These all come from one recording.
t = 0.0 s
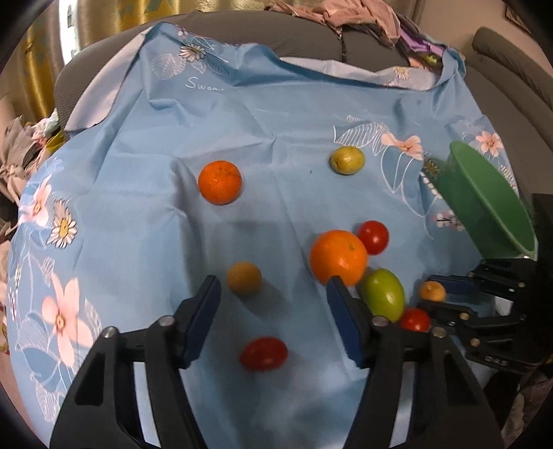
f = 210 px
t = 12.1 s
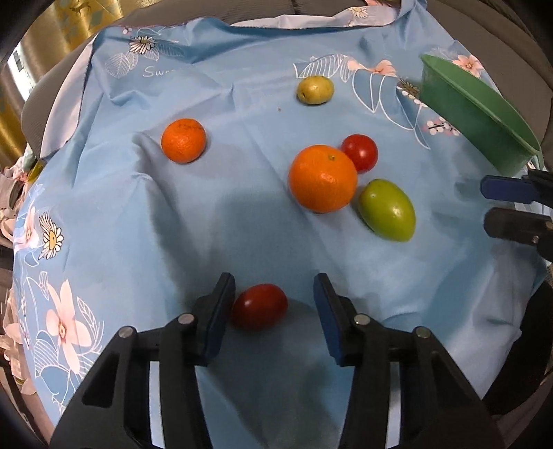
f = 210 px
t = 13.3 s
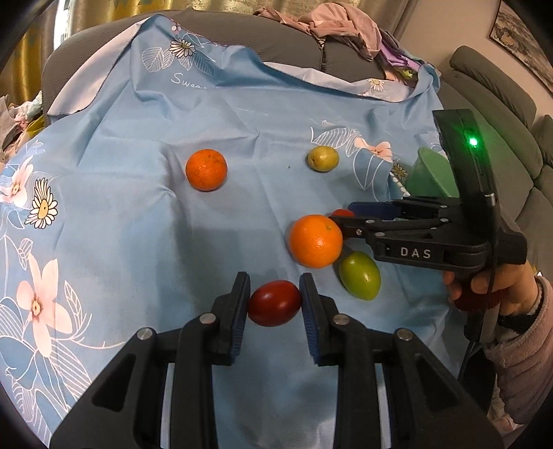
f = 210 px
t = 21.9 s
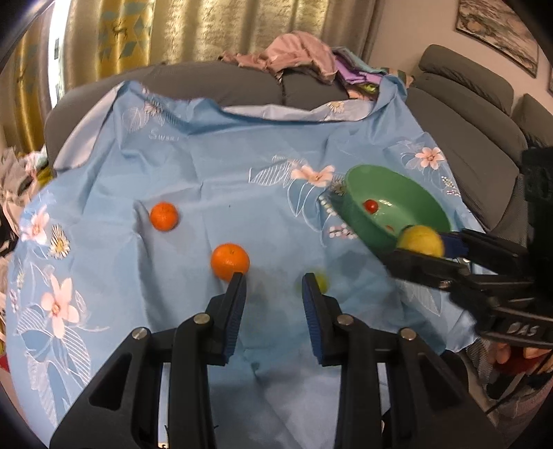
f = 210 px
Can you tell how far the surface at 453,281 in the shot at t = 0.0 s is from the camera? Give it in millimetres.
Roughly 142mm.
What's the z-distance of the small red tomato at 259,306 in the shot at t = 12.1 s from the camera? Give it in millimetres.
Roughly 102mm.
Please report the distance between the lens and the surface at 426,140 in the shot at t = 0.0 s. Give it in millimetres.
Roughly 356mm.
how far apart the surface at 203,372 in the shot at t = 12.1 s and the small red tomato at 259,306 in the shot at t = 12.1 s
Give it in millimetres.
Roughly 60mm.
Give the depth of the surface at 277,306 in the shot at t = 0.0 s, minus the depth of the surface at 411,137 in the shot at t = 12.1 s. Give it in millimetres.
-26mm.
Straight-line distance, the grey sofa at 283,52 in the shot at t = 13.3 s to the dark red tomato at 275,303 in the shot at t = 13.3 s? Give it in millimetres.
Roughly 583mm.
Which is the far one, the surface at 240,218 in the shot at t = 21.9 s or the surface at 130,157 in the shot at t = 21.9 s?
The surface at 130,157 in the shot at t = 21.9 s.
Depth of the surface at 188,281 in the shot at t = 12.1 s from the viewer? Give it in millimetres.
Roughly 108mm.
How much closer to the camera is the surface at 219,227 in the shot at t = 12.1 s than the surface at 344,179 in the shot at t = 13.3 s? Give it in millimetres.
131mm.
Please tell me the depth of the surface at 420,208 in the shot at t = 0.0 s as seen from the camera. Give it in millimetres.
Roughly 220mm.
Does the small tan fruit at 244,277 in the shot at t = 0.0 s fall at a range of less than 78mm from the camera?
No.
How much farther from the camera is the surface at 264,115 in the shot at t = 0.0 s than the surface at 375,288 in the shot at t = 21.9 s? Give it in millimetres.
57mm.
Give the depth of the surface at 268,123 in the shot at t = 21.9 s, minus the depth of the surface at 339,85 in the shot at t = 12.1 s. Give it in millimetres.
381mm.
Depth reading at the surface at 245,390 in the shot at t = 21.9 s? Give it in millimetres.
Roughly 139mm.
